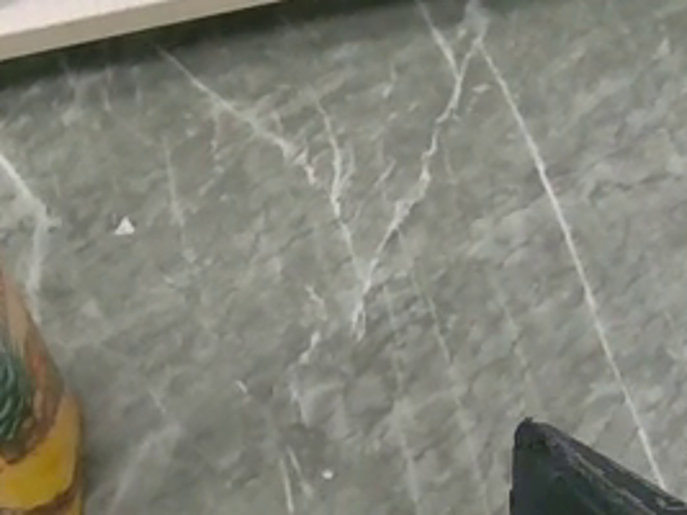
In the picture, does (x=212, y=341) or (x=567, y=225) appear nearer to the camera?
(x=212, y=341)

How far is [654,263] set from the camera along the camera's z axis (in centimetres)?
49.7

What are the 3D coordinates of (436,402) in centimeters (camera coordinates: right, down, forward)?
(4.1, 6.5, 45.2)

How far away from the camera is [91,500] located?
1.376 ft

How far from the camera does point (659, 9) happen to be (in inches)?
23.03

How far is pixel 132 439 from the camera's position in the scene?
435 millimetres

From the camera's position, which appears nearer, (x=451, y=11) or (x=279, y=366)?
(x=279, y=366)

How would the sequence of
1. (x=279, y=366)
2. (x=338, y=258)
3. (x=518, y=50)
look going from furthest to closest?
1. (x=518, y=50)
2. (x=338, y=258)
3. (x=279, y=366)

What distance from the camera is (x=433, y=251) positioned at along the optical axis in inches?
19.46

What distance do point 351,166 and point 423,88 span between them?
64 mm

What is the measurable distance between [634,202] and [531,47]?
10.9 cm

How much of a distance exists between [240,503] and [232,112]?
0.696 feet

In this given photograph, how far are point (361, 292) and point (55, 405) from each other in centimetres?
17.1

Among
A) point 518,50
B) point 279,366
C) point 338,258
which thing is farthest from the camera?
point 518,50

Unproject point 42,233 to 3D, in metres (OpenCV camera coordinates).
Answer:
(-0.148, -0.012, 0.488)

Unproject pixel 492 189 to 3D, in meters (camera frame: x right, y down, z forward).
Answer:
(0.074, -0.033, 0.515)

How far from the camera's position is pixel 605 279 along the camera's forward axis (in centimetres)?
49.1

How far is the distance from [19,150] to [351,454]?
9.21 inches

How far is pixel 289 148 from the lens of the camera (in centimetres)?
52.2

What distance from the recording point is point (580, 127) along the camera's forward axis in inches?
21.19

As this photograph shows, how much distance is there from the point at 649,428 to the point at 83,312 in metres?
0.262

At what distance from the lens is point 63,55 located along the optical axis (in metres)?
0.547
